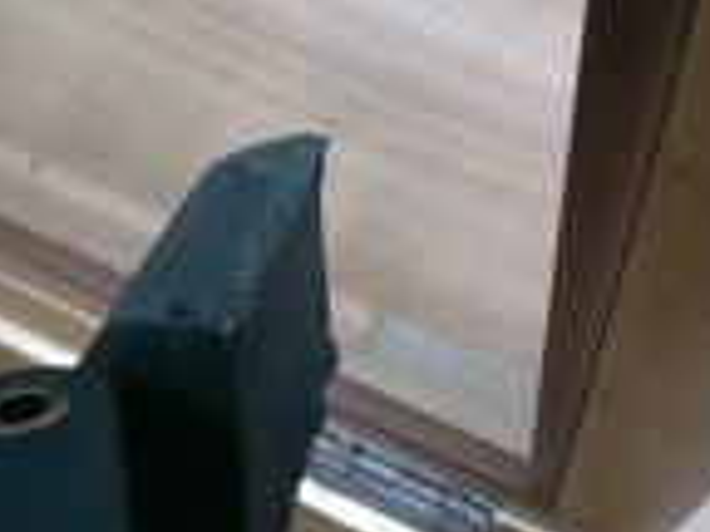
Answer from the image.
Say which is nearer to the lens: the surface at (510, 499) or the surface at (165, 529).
The surface at (165, 529).

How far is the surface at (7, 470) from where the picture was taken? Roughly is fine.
About 7 centimetres.

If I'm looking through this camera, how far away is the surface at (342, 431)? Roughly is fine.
About 21 centimetres.

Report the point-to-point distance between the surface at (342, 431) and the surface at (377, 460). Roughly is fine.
About 1 centimetre.

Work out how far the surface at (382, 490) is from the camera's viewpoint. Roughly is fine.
About 21 centimetres.

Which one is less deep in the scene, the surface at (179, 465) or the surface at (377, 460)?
The surface at (179, 465).

